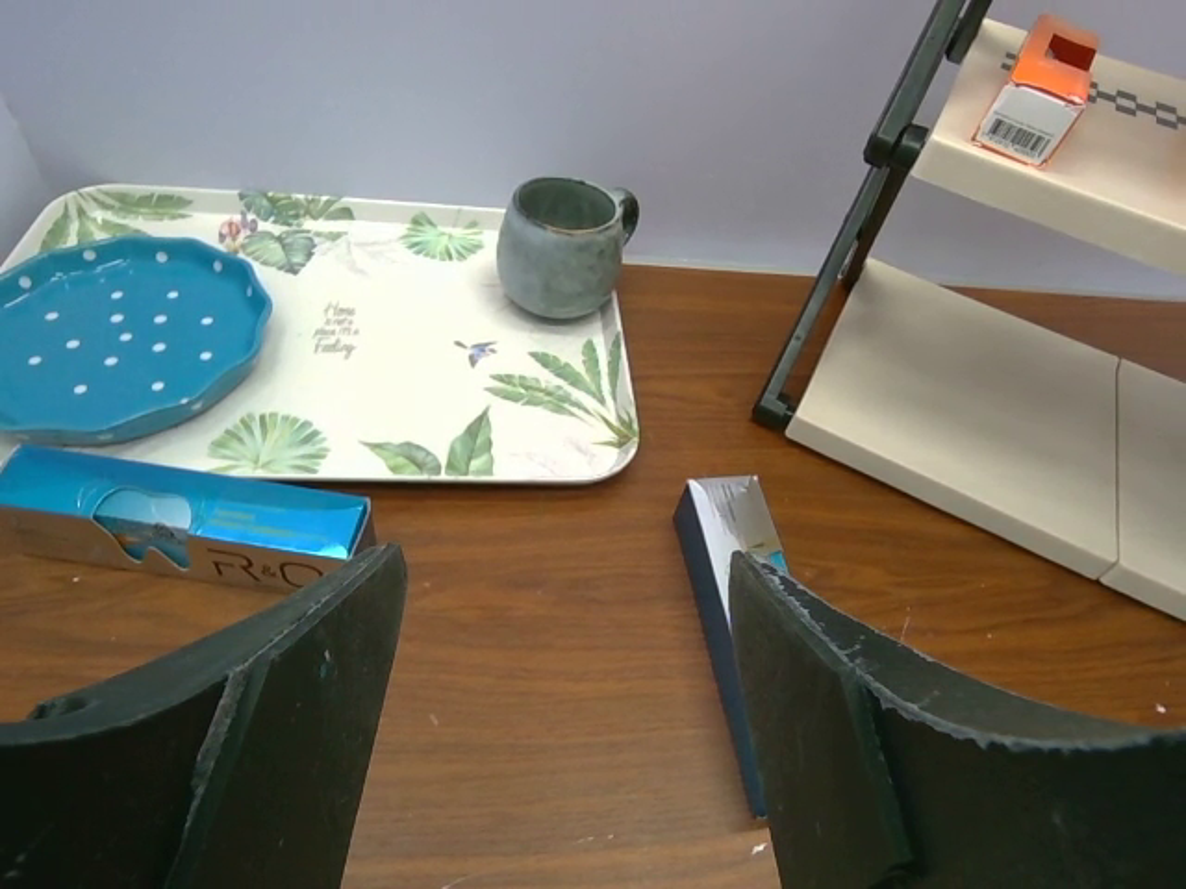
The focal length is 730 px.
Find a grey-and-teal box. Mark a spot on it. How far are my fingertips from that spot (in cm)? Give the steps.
Where the fingertips would meet: at (564, 569), depth ≈ 14.8 cm
Grey-and-teal box: at (76, 508), depth ≈ 36.5 cm
Ahead = object depth - fingertip depth = 36.5 - 14.8 = 21.7 cm
Right of the fingertips ≈ -26.1 cm
Down from the fingertips ≈ 0.5 cm
Distance = sqrt(ahead^2 + right^2 + down^2) = sqrt(21.7^2 + (-26.1)^2 + 0.5^2) = 33.9 cm
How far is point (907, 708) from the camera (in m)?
0.07
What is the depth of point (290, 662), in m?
0.09
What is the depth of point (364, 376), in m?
0.51
